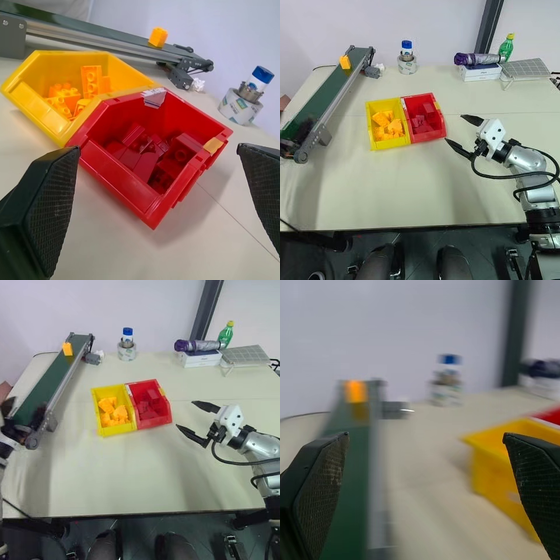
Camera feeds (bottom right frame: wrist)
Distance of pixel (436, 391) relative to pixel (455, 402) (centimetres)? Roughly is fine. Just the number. 7
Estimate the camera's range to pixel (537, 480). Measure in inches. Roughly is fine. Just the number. 3
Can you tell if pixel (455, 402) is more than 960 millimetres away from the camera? no
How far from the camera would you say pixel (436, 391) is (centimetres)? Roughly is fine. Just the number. 67
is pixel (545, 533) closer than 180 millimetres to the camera yes
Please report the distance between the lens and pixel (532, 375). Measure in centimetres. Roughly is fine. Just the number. 78
